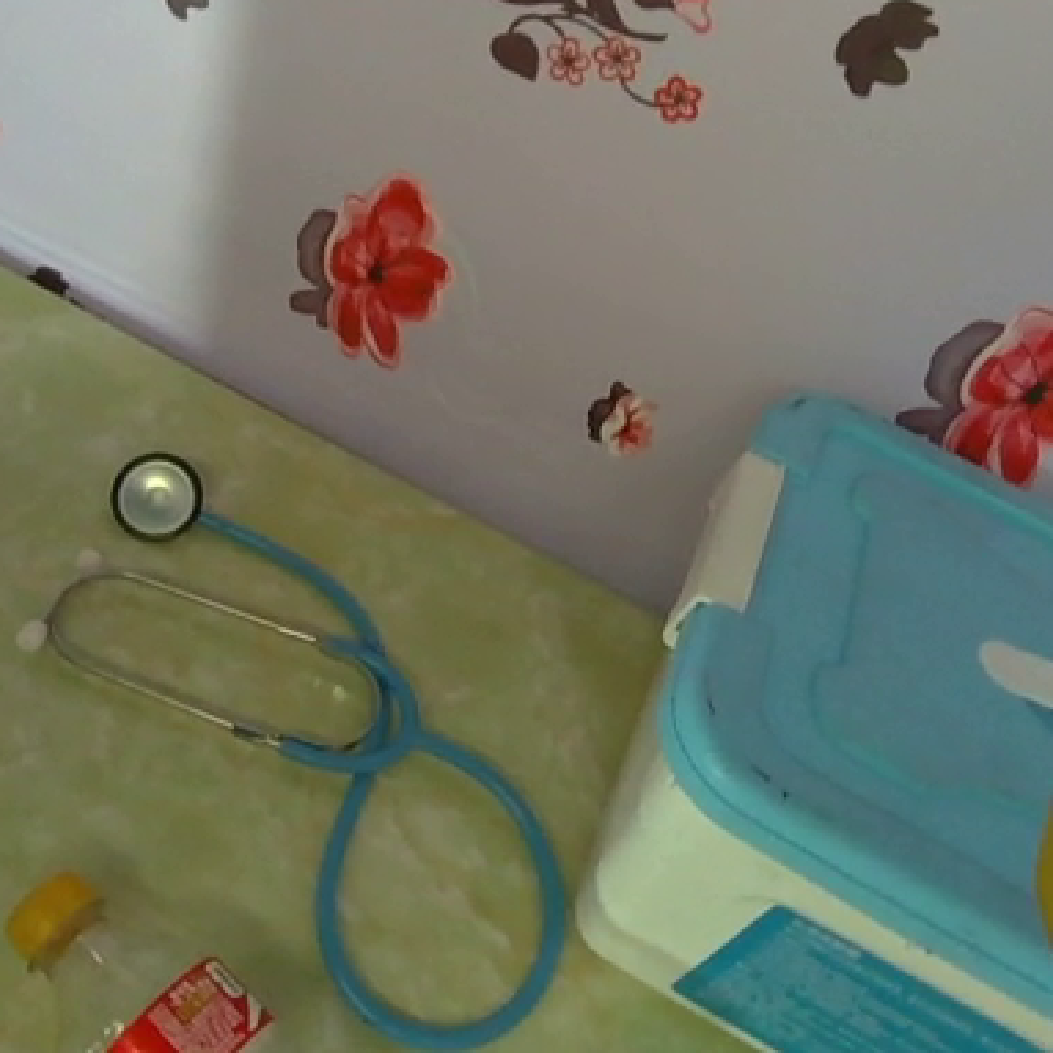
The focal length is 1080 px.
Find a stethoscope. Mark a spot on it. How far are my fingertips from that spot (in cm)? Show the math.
Where the fingertips would meet: pixel (503, 847), depth ≈ 9.3 cm
Stethoscope: pixel (155, 496), depth ≈ 55.0 cm
Forward = object depth − fingertip depth = 55.0 − 9.3 = 45.7 cm
Right of the fingertips ≈ -17.0 cm
Down from the fingertips ≈ -0.1 cm
Distance = √(forward² + right² + down²) = √(45.7² + (-17.0)² + (-0.1)²) = 48.8 cm
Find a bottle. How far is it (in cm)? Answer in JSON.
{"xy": [155, 1015], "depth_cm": 34.6}
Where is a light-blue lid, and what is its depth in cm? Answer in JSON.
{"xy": [839, 721], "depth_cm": 36.4}
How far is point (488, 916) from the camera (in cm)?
46.5
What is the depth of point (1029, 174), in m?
0.447
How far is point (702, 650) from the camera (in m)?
0.369
